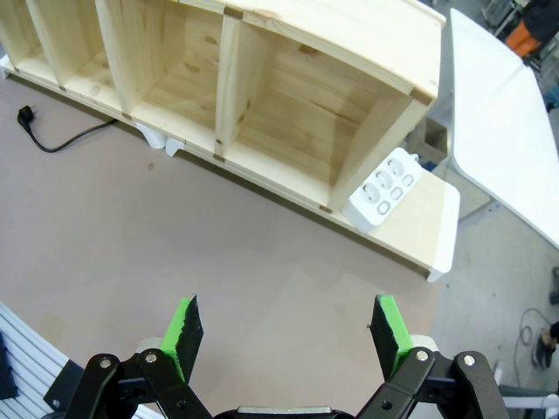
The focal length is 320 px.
Range to the white power strip at [383, 185], in cm? Just the number.
Answer:
51.9
Give the depth of the spot at pixel [311, 101] relative to the camera. Answer in cm. Just the number.
Answer:
55.0
From the camera, how far is the spot at pixel [92, 158], in cm? Just the number.
Answer:
51.2
In this picture, how far from the camera is the spot at pixel [130, 273], in cm? Just the number.
Answer:
45.6
What depth would a depth sensor at the camera report for the spot at pixel [95, 304], in cm? Just the number.
Answer:
42.4
Check if the spot at pixel [416, 273] is closer to camera than the spot at pixel [157, 46]. (Y/N)
Answer:
N.
Please tell me the depth of the spot at pixel [68, 137] as seen from the camera. Answer in cm. Just the number.
Answer:
51.6
